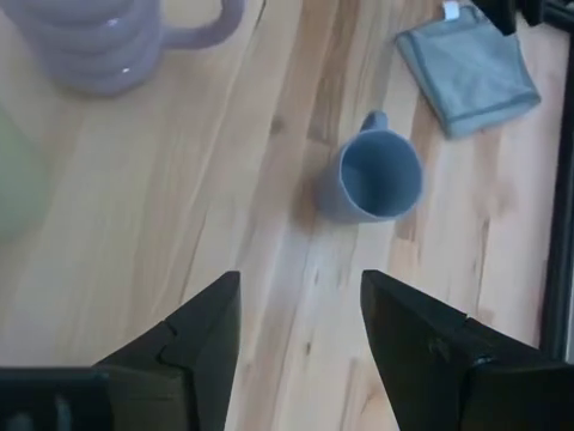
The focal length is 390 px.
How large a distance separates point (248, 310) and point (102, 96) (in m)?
0.257

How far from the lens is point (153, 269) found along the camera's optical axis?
0.258 meters

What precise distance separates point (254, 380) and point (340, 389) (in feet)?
0.323

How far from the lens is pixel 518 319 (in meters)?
0.505

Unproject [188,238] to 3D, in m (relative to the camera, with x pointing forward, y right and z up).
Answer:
(0.412, -0.107, -0.025)

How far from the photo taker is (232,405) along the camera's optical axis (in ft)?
1.309

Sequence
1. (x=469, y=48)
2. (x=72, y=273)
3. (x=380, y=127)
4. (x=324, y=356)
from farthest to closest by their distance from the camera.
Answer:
(x=469, y=48), (x=324, y=356), (x=380, y=127), (x=72, y=273)

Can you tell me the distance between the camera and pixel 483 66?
0.529 m

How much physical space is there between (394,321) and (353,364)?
38.6 centimetres

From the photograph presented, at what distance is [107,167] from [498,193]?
1.582 feet

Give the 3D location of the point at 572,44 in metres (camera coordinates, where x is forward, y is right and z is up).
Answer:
(0.596, 0.421, 0.253)

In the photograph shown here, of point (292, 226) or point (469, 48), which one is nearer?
point (292, 226)

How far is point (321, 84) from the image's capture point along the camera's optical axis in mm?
481

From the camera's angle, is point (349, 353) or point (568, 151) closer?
point (349, 353)

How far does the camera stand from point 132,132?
26.7 centimetres

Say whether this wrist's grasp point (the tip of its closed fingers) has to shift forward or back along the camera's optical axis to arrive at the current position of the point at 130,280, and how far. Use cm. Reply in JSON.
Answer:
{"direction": "forward", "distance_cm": 14.4}

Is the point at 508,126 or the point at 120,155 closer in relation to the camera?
the point at 120,155

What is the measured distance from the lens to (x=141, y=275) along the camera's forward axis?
0.256 meters

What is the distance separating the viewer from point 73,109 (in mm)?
259

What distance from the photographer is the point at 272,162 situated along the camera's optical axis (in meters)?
0.450

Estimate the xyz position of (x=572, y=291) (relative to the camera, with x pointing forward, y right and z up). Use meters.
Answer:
(0.517, 0.367, -0.098)

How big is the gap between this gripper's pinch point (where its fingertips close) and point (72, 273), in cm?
19.7

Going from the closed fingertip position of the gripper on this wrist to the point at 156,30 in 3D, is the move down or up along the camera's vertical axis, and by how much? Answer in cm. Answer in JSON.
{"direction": "up", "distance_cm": 13.7}

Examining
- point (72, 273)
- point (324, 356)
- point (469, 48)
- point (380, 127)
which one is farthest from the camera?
point (469, 48)

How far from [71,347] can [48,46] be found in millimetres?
182

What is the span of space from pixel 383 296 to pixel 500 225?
0.500 metres

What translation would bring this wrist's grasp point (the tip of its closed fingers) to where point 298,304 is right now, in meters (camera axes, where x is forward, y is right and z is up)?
(0.324, 0.008, -0.080)
